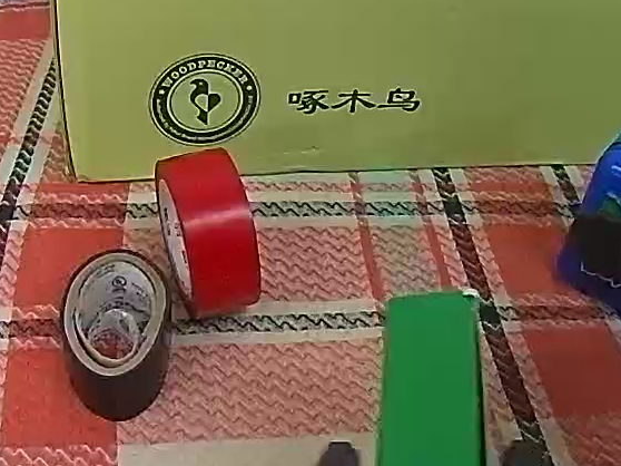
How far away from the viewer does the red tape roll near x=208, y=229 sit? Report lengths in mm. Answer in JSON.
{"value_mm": 211}
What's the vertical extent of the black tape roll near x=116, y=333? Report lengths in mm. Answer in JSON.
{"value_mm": 18}
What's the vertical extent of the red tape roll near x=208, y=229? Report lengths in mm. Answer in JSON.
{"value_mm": 44}
